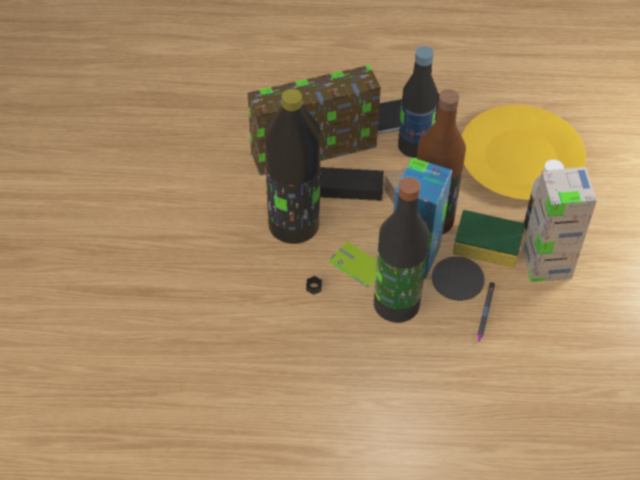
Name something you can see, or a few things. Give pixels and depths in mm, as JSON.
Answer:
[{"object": "plate", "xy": [518, 147], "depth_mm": 2074}]

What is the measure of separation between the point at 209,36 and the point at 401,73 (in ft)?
1.257

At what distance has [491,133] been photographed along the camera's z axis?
6.857 feet

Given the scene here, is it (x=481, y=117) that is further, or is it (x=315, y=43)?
(x=315, y=43)

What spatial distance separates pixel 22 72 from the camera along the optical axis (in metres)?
2.184

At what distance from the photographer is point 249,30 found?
2258 millimetres

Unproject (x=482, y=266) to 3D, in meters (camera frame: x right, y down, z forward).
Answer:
(0.271, 0.044, 1.920)

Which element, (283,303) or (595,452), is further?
(283,303)

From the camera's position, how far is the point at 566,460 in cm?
170.9

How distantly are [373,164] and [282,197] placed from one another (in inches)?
10.38

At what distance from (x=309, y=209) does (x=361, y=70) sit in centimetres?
27.2

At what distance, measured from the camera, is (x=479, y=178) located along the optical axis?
2010 millimetres

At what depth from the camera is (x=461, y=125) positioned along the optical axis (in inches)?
83.10

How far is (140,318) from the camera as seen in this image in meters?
1.853

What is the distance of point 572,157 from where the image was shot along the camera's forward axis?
2048 mm

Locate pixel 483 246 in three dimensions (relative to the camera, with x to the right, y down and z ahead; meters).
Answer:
(0.269, 0.011, 1.894)

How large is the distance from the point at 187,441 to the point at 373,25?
95.6 centimetres

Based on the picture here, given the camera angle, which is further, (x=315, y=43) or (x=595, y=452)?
(x=315, y=43)
